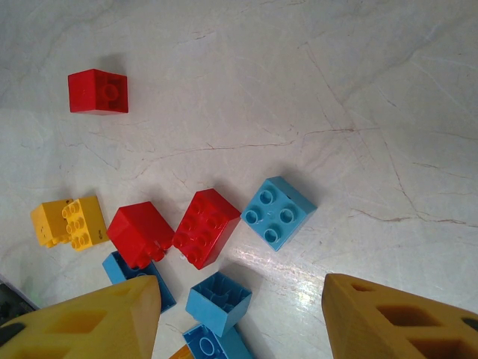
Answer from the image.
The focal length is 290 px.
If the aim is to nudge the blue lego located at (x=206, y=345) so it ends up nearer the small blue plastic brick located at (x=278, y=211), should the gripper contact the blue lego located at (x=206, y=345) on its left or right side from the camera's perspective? left
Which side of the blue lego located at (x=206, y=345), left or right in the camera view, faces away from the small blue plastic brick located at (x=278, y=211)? left
